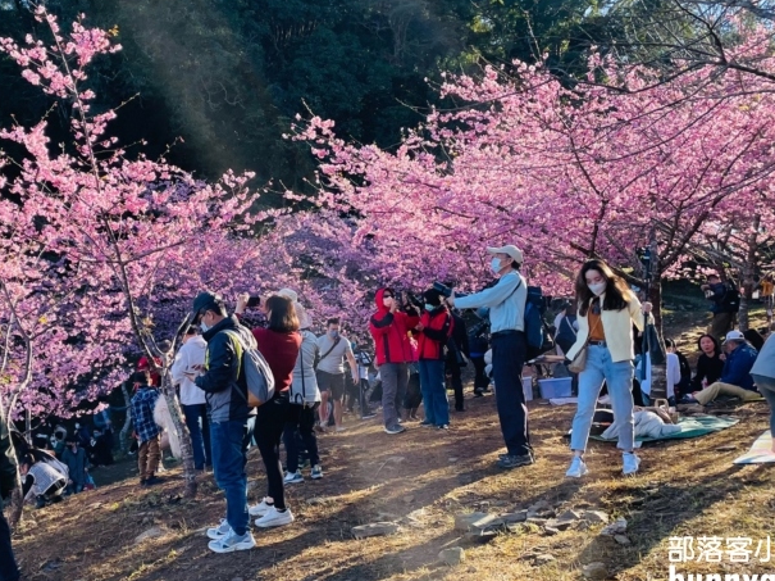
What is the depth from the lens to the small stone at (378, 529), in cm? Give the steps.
Opposite edges: (351, 532), (400, 526)
Real span parallel to the image plane ≈ 31.5 cm
Apparent span = √((400 - 351)² + (532 - 526)²) = 49 px
Focal length ≈ 890 px
Distance from the camera = focal length × real span / apparent span = 890 × 31.5 / 49 = 572.1 cm
